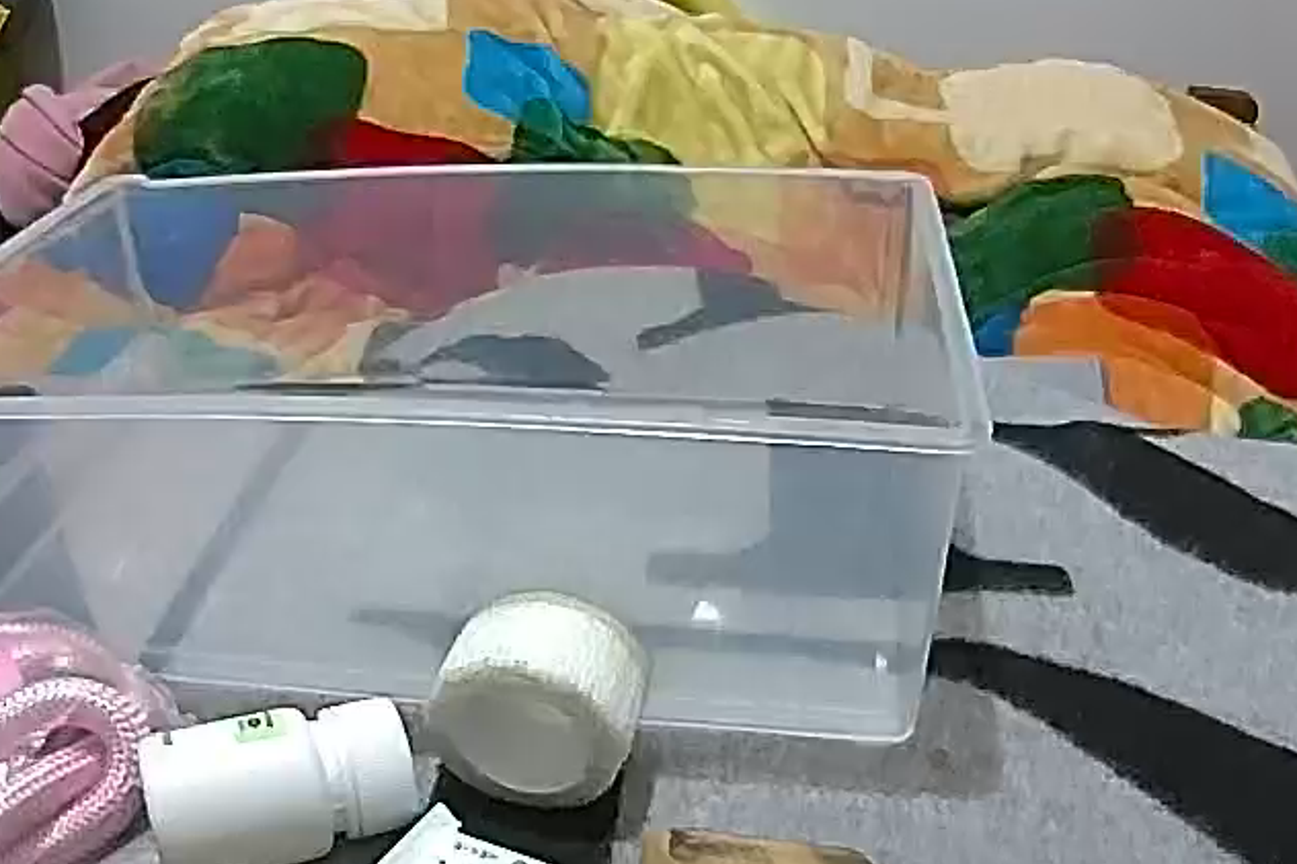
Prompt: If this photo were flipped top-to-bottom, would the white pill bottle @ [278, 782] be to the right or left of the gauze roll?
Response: Left.

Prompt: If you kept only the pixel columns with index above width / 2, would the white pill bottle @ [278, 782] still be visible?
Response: No.

